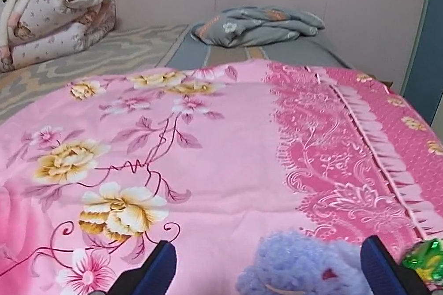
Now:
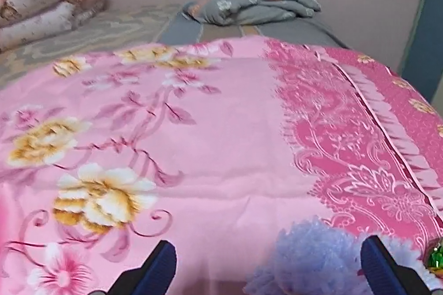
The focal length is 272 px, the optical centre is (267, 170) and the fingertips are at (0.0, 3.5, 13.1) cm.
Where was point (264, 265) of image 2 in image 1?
[252, 266]
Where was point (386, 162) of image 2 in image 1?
[371, 180]
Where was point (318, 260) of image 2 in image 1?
[290, 261]
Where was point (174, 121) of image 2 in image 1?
[182, 145]
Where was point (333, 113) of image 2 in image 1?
[325, 135]
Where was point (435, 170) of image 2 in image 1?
[420, 185]
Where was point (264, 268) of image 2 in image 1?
[251, 267]
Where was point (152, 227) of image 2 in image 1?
[163, 236]
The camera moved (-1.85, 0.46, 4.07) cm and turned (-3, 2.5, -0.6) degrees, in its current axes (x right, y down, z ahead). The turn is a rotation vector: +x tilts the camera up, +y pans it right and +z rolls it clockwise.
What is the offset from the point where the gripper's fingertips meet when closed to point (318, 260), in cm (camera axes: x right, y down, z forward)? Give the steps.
In image 1: (290, 261)
Lens distortion: small
Corrected for the turn = (290, 261) rotated by (3, -2.5, 0.6) degrees = (277, 245)
Disparity in x = 277 - 318 = -41 px
Pixels from centre = 277 - 267 = 10 px
Depth = (focal length * move right - pixels from centre * move ahead) / disparity = (272 * (-1.85) - 10 * 4.07) / (-41) = (-503.2 - 40.7) / (-41) = -543.9 / (-41) = 13.3 cm
Right of the camera: about 2.7 cm
Down from the camera: about 4.7 cm
Offset = (right, down, depth) - fingertips = (2.7, 4.7, 13.3) - (0.0, 3.5, 13.1) = (2.7, 1.2, 0.2) cm
Would closing now pinch that exact spot? maybe
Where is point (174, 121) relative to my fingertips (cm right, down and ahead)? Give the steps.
In image 1: (182, 145)
Lens distortion: small
Corrected for the turn = (182, 145) rotated by (3, -2.5, 0.6) degrees = (169, 129)
Disparity in y = 129 - 121 = 8 px, too small to triangulate
Depth by eye: about 29.0 cm
Right of the camera: about -10.5 cm
Down from the camera: about -5.5 cm
Offset = (right, down, depth) - fingertips = (-10.5, -5.5, 29.0) - (0.0, 3.5, 13.1) = (-10.5, -9.0, 15.9) cm
Would closing now pinch that exact spot? no
